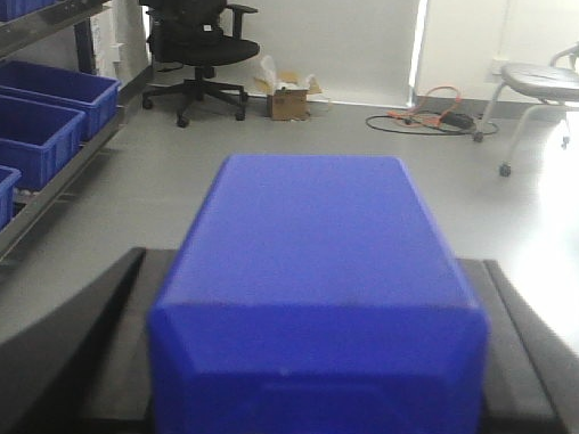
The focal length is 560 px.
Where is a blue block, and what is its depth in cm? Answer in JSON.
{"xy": [316, 253], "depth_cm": 8.4}
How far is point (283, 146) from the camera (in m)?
2.855
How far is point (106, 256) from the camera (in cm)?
188.7
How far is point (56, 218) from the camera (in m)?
2.064
